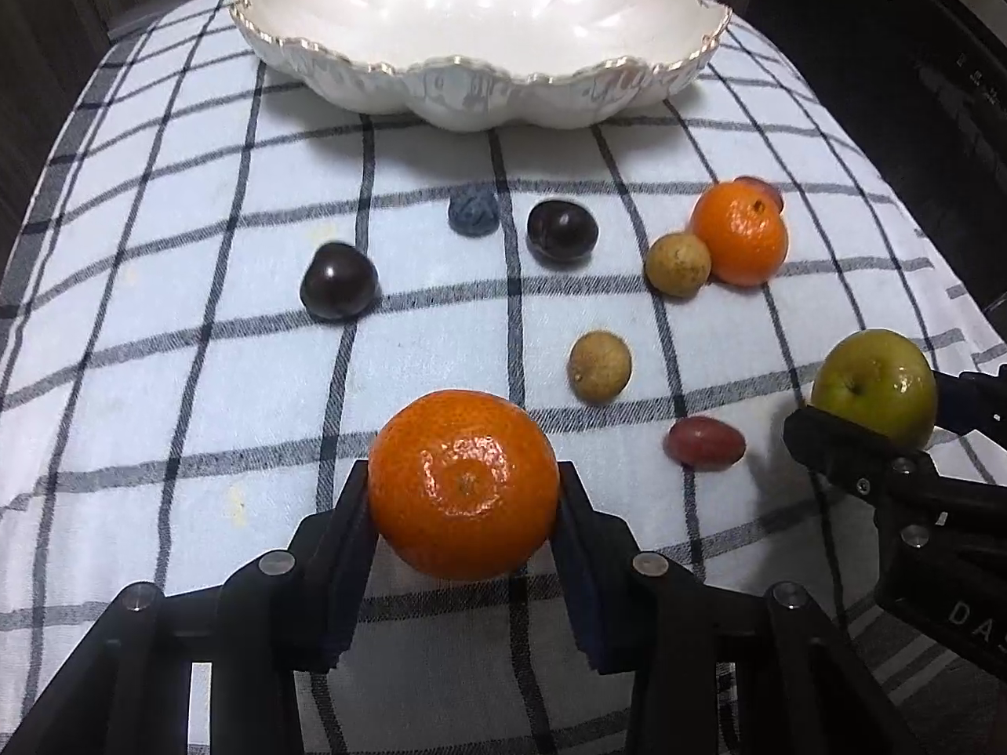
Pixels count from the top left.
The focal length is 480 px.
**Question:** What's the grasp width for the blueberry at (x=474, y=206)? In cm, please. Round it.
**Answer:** Just about 2 cm.

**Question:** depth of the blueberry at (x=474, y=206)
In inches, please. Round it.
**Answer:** I'd estimate 7 in.

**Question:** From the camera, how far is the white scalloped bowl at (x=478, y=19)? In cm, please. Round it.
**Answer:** Somewhere near 27 cm.

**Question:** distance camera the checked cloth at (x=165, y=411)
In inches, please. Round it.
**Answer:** It's about 6 in away.

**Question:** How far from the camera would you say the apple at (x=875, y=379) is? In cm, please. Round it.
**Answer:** Maybe 10 cm.

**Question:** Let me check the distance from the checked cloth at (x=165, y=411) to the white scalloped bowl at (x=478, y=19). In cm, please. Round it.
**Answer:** roughly 30 cm

